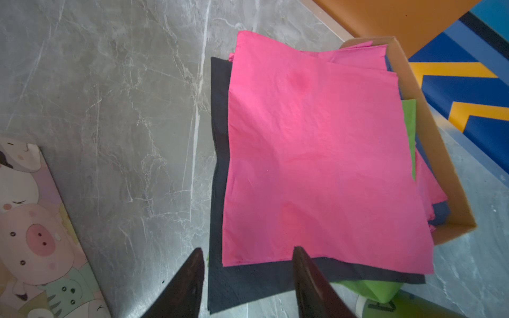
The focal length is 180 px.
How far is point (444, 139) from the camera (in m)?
0.25
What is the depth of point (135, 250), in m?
0.19
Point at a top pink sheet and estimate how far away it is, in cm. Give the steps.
Location: (317, 151)
Opposite edges: (332, 258), (341, 49)
Size in the image = sqrt((341 - 332)**2 + (258 - 49)**2) = 209 px
Actual size ~ 21.6 cm
Depth = focal length * actual size / size in the image = 180 * 21.6 / 209 = 18.6 cm
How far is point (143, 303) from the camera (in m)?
0.18
